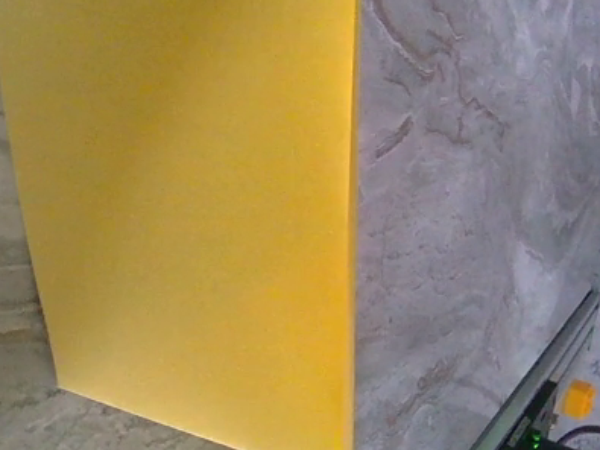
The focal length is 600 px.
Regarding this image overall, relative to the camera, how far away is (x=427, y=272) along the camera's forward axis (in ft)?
0.770

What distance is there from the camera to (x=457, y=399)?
304 millimetres

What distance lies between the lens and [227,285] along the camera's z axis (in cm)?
8.7

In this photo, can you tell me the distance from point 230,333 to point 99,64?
0.042m

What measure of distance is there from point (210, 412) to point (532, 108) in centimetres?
26.3

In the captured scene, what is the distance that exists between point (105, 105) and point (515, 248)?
0.290 metres

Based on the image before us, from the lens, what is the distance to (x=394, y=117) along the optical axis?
0.612 feet

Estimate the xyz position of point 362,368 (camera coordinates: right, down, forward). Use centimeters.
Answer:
(2.2, 5.0, 20.4)

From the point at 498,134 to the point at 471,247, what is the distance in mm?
53

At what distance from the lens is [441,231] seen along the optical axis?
0.237 meters

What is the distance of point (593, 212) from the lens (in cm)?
51.4

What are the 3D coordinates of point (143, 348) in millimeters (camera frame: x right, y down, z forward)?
(-25, 20, 97)

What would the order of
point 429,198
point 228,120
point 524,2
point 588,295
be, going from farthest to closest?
1. point 588,295
2. point 524,2
3. point 429,198
4. point 228,120

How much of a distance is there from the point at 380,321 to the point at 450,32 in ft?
0.338

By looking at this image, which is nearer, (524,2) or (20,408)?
(20,408)

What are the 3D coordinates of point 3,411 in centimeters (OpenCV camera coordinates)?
(-4.9, 3.1, 9.9)

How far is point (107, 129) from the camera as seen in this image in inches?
3.39

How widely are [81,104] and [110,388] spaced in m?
0.047

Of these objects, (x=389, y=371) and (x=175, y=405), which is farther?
(x=389, y=371)

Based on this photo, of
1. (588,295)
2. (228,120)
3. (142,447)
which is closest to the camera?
(228,120)

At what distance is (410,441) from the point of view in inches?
10.18

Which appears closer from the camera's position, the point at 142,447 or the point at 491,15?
the point at 142,447

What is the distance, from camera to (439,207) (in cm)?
23.0
